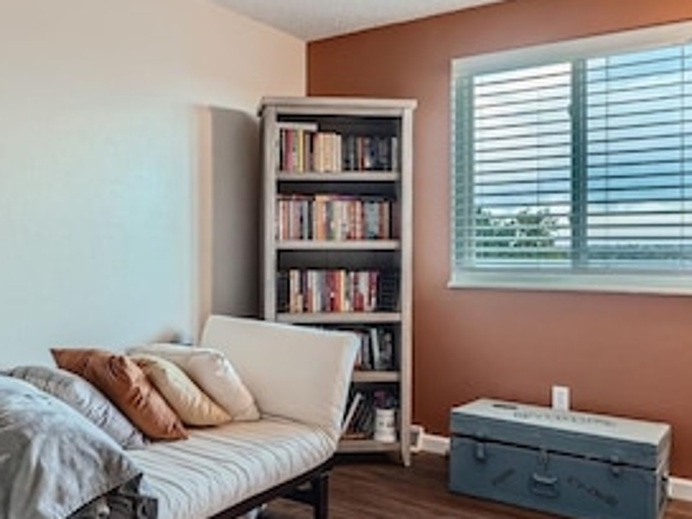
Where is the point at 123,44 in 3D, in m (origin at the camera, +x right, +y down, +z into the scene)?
(-1.04, -1.00, 3.12)

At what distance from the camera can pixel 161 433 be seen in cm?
261

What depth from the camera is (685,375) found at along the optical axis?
343 cm

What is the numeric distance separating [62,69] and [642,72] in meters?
2.67

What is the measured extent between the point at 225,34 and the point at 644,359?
2.66 m

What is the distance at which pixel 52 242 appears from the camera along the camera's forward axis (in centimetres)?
280

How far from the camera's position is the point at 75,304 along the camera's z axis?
2.92 meters

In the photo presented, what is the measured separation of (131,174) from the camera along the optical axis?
319 cm

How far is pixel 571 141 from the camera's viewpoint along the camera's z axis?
12.0ft

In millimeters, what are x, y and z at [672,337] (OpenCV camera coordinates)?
(1468, 338, 3444)

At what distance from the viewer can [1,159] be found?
2.59 metres

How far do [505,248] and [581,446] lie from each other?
1.11 m

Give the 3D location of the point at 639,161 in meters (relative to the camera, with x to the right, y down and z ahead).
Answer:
(1.38, -0.48, 3.52)

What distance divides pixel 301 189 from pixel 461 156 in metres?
0.91

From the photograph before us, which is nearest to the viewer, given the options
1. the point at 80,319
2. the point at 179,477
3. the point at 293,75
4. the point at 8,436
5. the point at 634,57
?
the point at 8,436

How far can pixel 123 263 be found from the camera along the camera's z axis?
3.15 metres

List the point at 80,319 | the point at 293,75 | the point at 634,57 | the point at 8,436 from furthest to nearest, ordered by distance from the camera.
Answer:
1. the point at 293,75
2. the point at 634,57
3. the point at 80,319
4. the point at 8,436

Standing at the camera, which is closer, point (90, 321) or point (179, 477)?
point (179, 477)

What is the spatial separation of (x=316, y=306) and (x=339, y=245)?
1.15 ft

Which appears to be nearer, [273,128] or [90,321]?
[90,321]

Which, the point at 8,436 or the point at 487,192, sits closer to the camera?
the point at 8,436

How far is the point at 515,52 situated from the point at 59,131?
2.34 metres

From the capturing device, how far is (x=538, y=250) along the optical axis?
3.78 metres
